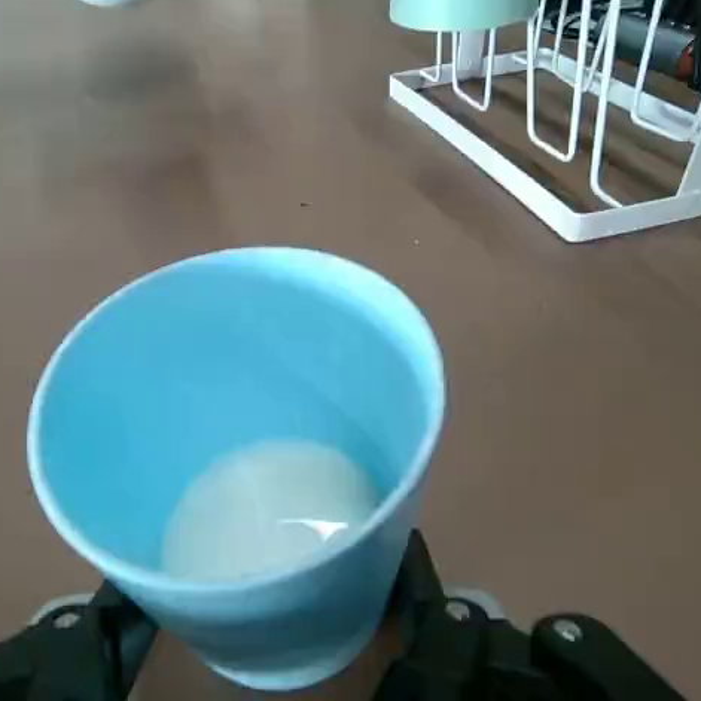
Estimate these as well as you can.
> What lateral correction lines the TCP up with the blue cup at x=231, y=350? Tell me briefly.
Just about 1.2 centimetres to the left.
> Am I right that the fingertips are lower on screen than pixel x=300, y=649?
No.
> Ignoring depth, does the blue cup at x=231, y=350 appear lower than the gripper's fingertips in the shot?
No.
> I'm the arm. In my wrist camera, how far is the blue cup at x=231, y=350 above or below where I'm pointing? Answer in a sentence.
The blue cup at x=231, y=350 is 5.5 centimetres up.
